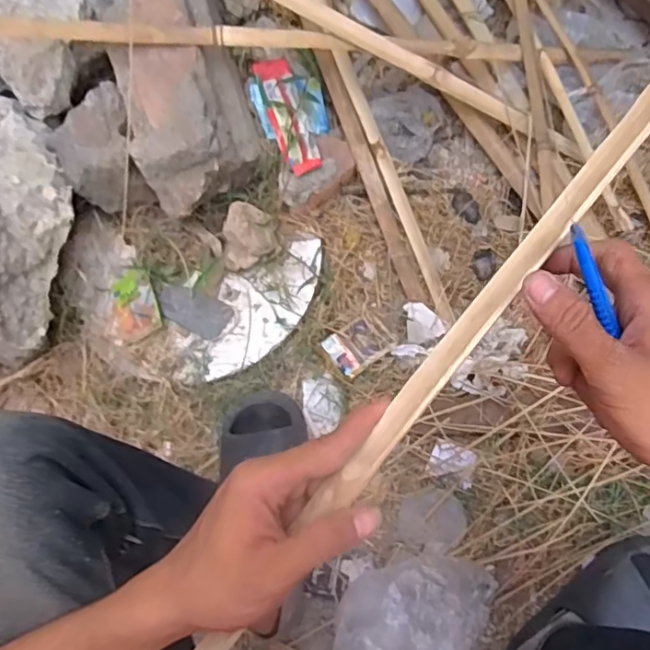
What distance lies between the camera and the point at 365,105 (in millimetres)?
915

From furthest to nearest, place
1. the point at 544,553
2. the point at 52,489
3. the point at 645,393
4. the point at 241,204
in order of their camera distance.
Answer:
the point at 241,204
the point at 544,553
the point at 52,489
the point at 645,393

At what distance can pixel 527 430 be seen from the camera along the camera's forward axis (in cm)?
72.7

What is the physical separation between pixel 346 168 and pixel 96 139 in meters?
0.334

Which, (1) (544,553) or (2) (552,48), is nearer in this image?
(1) (544,553)

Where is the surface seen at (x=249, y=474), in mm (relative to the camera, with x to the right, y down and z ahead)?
(-38, 82, 314)

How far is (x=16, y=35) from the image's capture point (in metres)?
0.887

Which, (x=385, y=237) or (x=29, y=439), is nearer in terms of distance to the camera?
(x=29, y=439)

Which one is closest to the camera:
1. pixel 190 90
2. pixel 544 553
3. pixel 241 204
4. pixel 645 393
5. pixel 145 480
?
pixel 645 393

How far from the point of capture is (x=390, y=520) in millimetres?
784

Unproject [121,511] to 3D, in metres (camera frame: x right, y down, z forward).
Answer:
(-0.141, 0.136, 0.434)

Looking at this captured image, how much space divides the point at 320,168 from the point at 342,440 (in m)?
0.636

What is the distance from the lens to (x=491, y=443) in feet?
2.474

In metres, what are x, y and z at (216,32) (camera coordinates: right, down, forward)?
(-0.131, -0.382, 0.828)

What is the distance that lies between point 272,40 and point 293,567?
787 mm

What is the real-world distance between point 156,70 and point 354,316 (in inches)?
16.32

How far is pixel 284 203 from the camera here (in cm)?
88.2

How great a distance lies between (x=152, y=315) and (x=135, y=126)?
0.842 feet

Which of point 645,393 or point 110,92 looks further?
point 110,92

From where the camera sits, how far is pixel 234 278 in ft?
2.988

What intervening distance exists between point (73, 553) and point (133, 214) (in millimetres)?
641

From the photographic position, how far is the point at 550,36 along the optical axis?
0.872 m

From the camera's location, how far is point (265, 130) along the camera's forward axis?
94.3 cm
